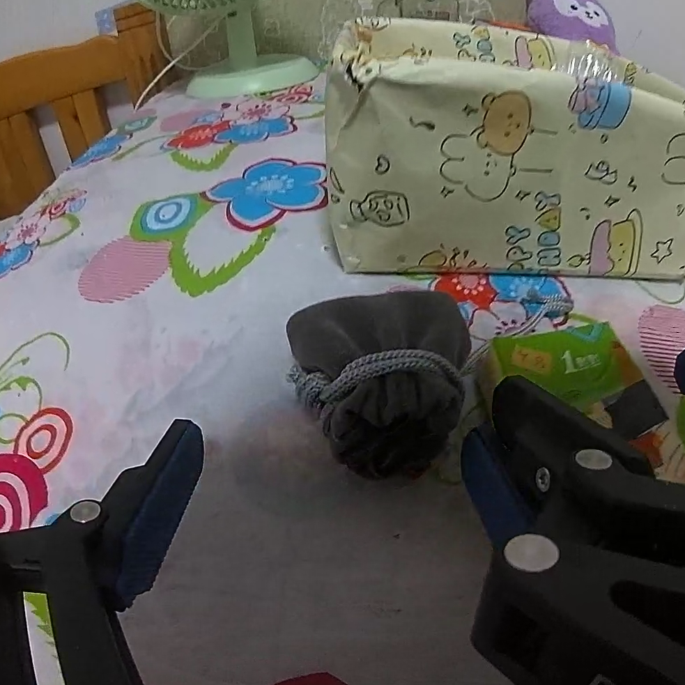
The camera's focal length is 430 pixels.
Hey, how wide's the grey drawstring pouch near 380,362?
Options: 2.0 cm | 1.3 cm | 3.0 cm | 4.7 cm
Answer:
4.7 cm
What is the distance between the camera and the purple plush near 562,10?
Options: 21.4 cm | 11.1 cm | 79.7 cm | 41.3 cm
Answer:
41.3 cm
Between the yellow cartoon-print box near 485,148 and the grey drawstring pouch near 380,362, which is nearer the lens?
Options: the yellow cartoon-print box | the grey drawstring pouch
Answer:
the grey drawstring pouch
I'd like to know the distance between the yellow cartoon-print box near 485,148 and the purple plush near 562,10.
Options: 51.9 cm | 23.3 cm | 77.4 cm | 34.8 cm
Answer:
51.9 cm
